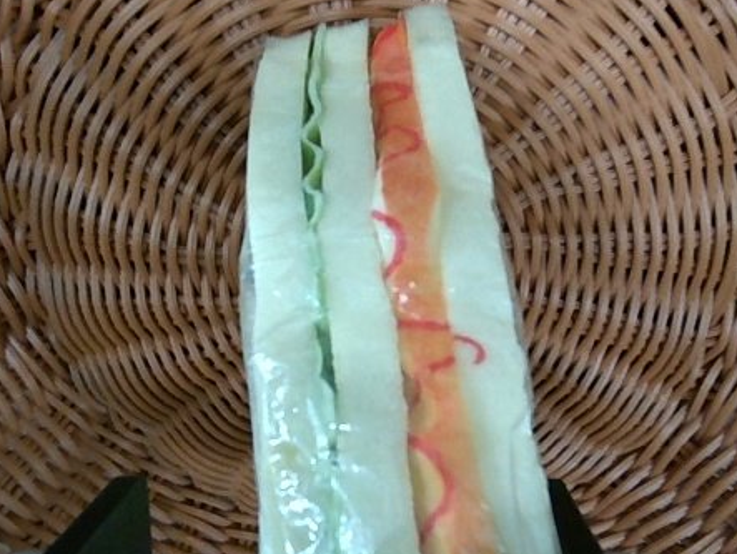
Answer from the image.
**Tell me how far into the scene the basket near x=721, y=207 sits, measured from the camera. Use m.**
I'd estimate 0.177 metres.

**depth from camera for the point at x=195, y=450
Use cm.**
I'd estimate 21.6 centimetres.

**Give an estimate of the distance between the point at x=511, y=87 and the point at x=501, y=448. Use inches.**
Around 4.0 inches, point to point.

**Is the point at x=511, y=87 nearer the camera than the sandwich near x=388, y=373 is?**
No

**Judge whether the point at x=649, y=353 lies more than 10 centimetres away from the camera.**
Yes

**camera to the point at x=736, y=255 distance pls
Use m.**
The point at x=736, y=255 sits about 0.182 metres away.

